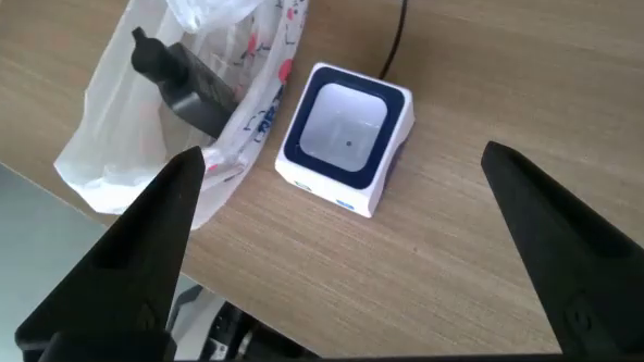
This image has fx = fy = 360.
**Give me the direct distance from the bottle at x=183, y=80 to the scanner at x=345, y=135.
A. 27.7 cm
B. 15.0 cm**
B

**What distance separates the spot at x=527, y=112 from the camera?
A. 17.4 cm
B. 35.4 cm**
B

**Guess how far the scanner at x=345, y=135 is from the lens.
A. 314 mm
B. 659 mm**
A

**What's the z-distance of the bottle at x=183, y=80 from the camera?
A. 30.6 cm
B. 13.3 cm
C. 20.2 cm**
A

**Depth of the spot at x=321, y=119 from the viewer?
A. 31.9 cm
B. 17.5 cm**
A

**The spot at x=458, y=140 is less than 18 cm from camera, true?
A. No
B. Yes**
A

